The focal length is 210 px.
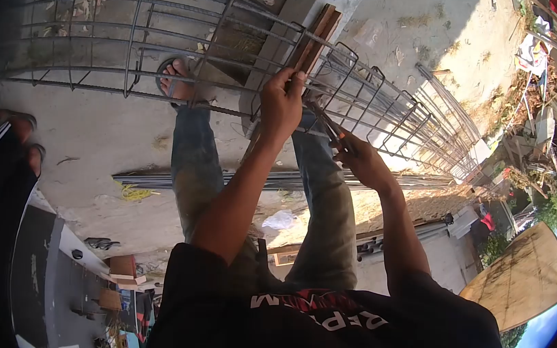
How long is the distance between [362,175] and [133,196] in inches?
44.01

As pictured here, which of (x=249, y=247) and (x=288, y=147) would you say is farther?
(x=288, y=147)

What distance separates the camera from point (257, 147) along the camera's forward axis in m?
0.338

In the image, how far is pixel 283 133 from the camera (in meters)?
0.328

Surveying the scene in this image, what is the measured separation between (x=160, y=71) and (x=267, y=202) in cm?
110.5

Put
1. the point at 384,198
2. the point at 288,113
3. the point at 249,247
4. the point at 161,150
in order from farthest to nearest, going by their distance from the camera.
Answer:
1. the point at 161,150
2. the point at 249,247
3. the point at 384,198
4. the point at 288,113

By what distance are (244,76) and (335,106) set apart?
0.459 metres

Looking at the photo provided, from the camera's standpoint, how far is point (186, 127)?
1.687 ft

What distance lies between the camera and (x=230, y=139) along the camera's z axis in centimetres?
93.6

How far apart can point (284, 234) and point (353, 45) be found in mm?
1820

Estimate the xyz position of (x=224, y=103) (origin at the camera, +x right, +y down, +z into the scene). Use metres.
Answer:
(-0.207, -0.266, 0.752)

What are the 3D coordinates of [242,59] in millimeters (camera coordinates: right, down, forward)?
(-121, -380, 619)

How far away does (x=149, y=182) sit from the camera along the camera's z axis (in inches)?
36.62

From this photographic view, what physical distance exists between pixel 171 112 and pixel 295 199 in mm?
1101

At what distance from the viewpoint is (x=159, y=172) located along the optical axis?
90.4 centimetres

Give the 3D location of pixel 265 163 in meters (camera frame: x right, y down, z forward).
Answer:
(-0.020, -0.017, 0.333)

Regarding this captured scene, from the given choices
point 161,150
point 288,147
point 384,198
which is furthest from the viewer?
point 288,147

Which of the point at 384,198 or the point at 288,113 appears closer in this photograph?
the point at 288,113

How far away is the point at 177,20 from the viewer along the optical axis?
42.8cm

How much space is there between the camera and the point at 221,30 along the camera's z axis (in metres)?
0.509

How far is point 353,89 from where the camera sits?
81.4 centimetres

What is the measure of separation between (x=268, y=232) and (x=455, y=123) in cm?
192.7
